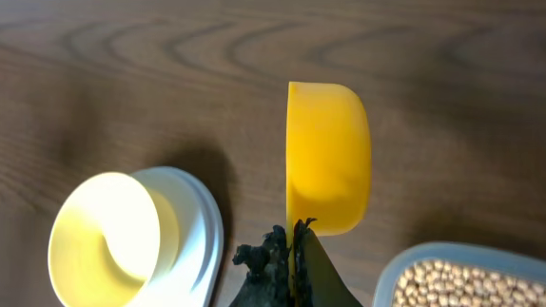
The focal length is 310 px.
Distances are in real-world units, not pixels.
> Pixel (68,96) and pixel (19,72): distance?
12.6 centimeters
> Along the viewing direction, how far away is pixel (246,204)?
32.4 centimeters
> Using depth, how far is pixel (35,66) from pixel (521,204)?
65.0 centimeters
> Is pixel (19,72) further back in the scene than pixel (521,204)? (Y/N)
Y
> Say which is more distant from the camera: pixel (35,66) or pixel (30,281).
pixel (35,66)
> Work out how far pixel (68,96) is from the camera's viewpoint.
44.7 centimeters
> Let me know the depth of pixel (56,260).
28.3 centimeters
